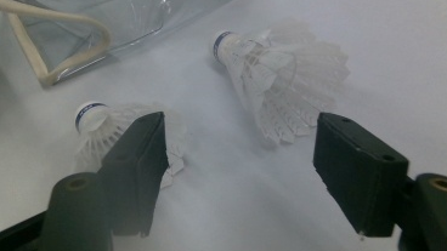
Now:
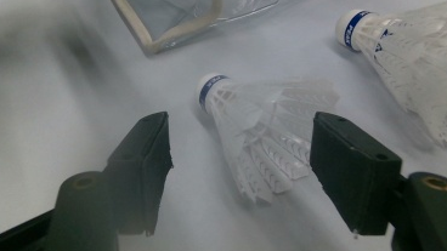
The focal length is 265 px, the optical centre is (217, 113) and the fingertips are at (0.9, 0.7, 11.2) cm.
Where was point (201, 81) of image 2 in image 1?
[77, 111]
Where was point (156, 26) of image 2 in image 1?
[55, 56]
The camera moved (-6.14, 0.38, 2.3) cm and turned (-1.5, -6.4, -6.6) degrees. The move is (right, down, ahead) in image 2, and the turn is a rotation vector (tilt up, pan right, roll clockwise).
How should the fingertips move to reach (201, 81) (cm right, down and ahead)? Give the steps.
In image 1: (77, 111)
Lens distortion: small
Without the rotation = (77, 111) rotated by (1.5, 6.4, 6.6) degrees = (114, 91)
Parallax in x = 114 - 201 = -87 px
Pixels from centre = 114 - 217 = -103 px
Depth = (focal length · move right - pixels from centre · move ahead) / parallax = (265 · (-6.14) - (-103) · 2.3) / (-87) = (-1627.1 - (-236.9)) / (-87) = -1390.2 / (-87) = 16.0 cm
Right of the camera = (x - centre x) · depth / focal length = (201 - 217) · 16.0 / 265 = -1.0 cm
Down from the camera = (y - centre y) · depth / focal length = (81 - 113) · 16.0 / 265 = -1.9 cm
Offset = (right, down, depth) - fingertips = (-1.0, -1.9, 16.0) - (0.9, 0.7, 11.2) = (-1.9, -2.6, 4.8) cm
Between the fingers? no
